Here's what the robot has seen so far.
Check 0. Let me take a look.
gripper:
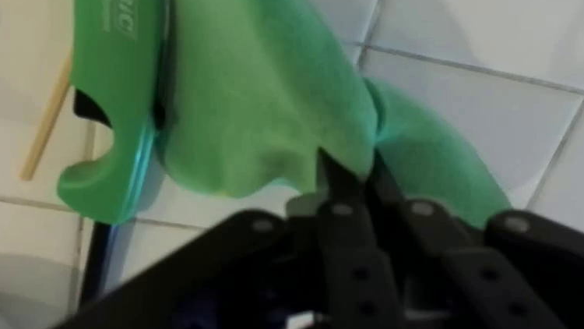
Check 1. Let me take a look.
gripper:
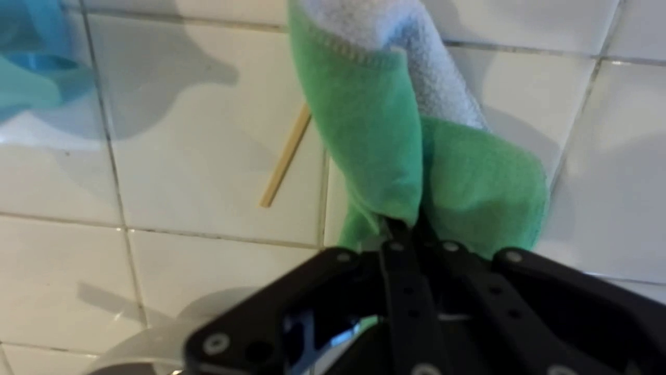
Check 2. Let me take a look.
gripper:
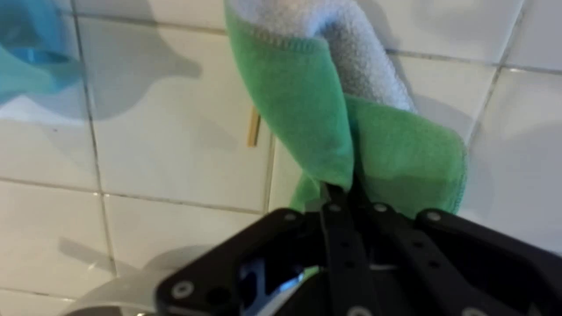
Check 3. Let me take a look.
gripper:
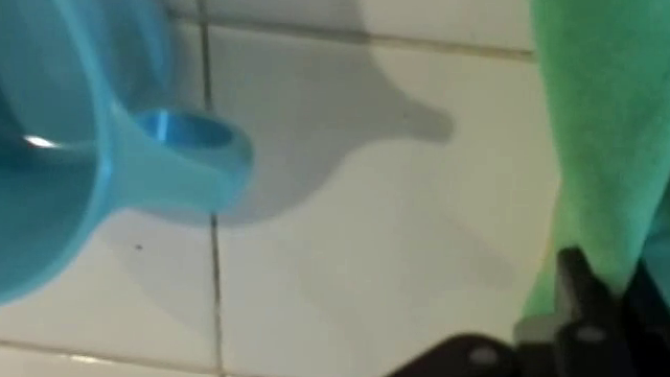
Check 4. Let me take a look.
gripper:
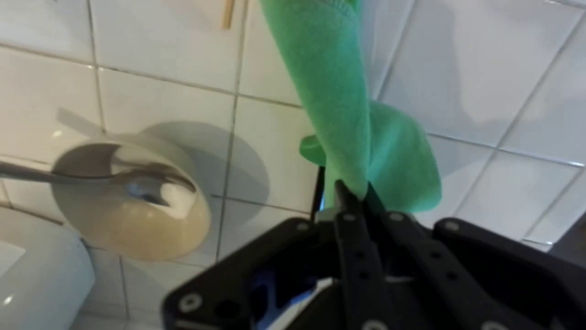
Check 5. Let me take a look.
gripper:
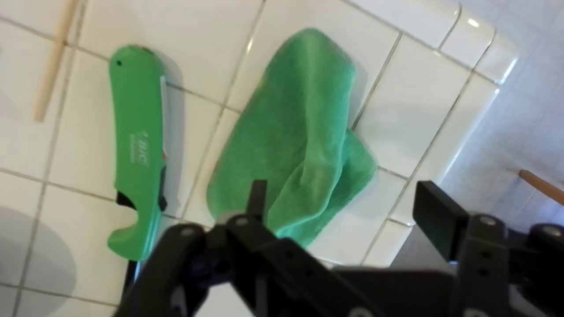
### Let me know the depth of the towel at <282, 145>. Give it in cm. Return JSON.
{"answer_cm": 27.5}

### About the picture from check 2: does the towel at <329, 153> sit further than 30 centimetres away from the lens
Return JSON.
{"answer": false}

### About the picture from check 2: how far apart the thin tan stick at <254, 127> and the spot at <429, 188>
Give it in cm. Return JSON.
{"answer_cm": 9.9}

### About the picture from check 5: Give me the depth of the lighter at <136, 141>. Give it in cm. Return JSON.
{"answer_cm": 24.5}

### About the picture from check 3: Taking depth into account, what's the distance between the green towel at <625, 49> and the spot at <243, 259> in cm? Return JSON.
{"answer_cm": 13.4}

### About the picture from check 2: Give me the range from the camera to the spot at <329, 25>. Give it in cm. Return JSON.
{"answer_cm": 13.8}

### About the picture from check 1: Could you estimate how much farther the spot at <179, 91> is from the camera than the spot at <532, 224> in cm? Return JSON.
{"answer_cm": 2.7}

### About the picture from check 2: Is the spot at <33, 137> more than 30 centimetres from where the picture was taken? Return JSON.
{"answer": false}

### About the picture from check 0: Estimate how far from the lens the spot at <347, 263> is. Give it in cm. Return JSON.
{"answer_cm": 10.3}

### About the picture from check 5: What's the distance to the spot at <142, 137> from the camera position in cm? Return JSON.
{"answer_cm": 24.4}

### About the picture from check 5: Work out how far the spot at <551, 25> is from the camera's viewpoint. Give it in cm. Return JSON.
{"answer_cm": 130.5}

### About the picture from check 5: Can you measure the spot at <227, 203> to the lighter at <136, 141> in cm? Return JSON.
{"answer_cm": 9.1}

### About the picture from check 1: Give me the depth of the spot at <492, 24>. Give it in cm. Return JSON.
{"answer_cm": 15.7}

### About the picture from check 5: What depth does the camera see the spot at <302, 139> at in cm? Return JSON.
{"answer_cm": 27.3}

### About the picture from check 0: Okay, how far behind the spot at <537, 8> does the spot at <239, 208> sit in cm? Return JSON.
{"answer_cm": 3.8}

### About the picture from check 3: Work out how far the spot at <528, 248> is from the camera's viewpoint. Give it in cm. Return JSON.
{"answer_cm": 21.1}

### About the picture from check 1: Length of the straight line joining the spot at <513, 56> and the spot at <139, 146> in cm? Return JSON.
{"answer_cm": 18.1}

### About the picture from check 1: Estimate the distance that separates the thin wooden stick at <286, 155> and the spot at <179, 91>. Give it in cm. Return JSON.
{"answer_cm": 5.8}

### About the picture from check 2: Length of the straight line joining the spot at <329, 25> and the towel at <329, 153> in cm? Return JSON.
{"answer_cm": 5.5}

